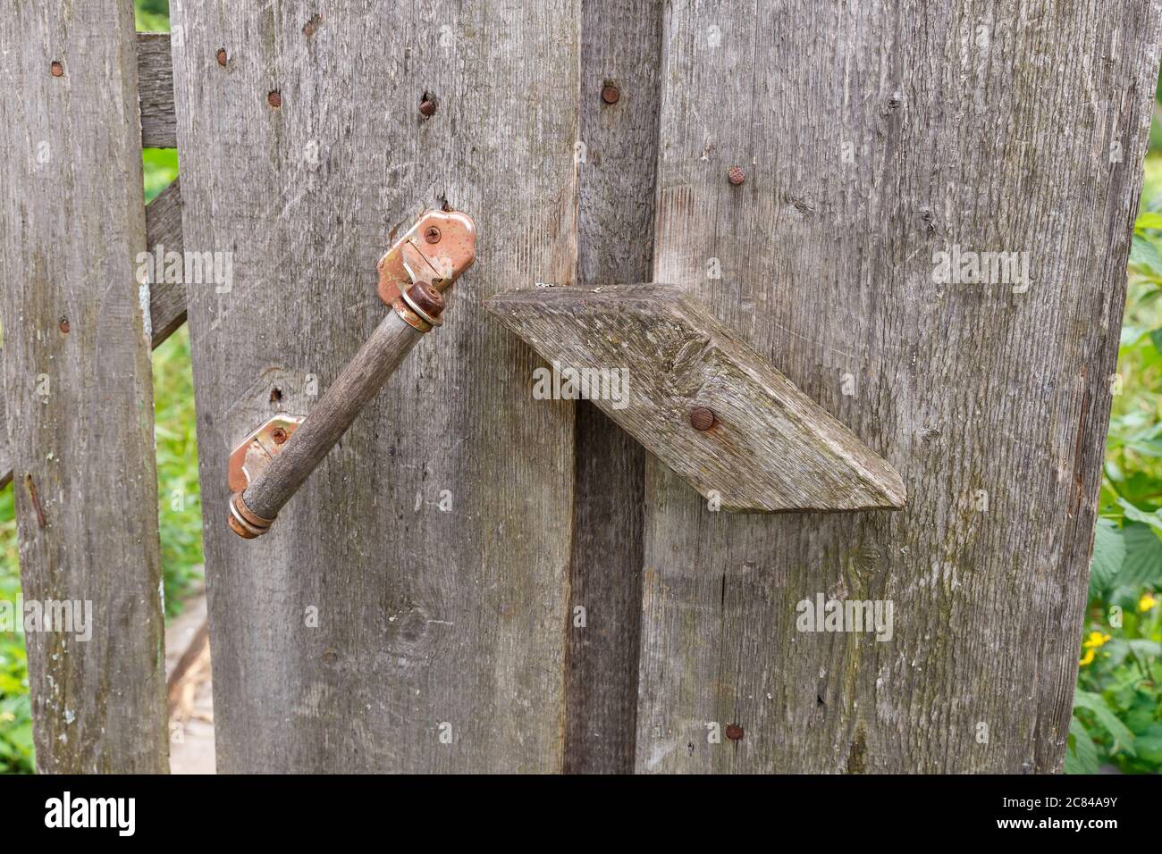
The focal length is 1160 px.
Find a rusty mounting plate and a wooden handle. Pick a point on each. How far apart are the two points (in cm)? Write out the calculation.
Rusty mounting plate: at (429, 254), depth: about 56.8 cm
Wooden handle: at (324, 425), depth: about 55.3 cm
Gap across the image: about 9.7 cm
Depth gap = 56.8 - 55.3 = 1.5 cm
Total distance = sqrt(gap across the image^2 + depth gap^2) = sqrt(9.7^2 + 1.5^2) = 9.8 cm
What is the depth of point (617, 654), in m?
0.645
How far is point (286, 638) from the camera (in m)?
0.647
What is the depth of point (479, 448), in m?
0.609
